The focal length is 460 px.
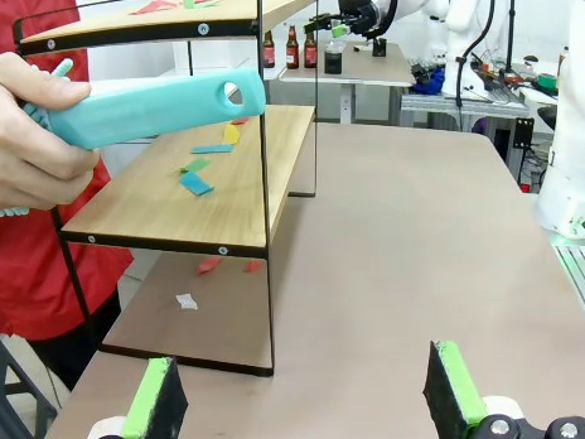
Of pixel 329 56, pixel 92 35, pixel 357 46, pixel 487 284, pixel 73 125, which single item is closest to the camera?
pixel 73 125

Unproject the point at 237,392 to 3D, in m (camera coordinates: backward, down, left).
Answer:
(-0.434, 0.173, 0.054)

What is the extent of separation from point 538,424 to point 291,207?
510 millimetres

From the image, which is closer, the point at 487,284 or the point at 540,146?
the point at 487,284

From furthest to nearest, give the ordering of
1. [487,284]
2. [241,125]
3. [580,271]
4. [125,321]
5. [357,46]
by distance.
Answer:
[357,46] > [580,271] > [241,125] > [487,284] > [125,321]

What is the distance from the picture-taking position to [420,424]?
39.6cm

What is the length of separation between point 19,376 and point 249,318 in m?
1.108

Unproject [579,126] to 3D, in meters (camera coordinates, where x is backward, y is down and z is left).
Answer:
(-0.822, -0.196, -0.605)

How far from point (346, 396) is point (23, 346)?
1582 mm

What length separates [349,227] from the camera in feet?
2.311

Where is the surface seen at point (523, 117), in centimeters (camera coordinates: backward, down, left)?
(-189.3, -46.6, -106.6)

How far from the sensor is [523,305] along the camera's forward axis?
536mm

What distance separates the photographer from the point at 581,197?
0.878 m

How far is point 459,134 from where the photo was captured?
107.5cm

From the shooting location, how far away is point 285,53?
2.136 metres

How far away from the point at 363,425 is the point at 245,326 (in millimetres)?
187

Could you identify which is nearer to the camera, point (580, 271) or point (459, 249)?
point (459, 249)

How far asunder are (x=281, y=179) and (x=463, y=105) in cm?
169.5

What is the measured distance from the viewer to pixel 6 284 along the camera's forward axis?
548 mm

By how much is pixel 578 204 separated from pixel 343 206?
56.3 centimetres

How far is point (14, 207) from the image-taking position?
242mm

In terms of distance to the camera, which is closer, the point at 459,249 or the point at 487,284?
the point at 487,284

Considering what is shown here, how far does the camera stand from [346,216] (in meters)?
0.735
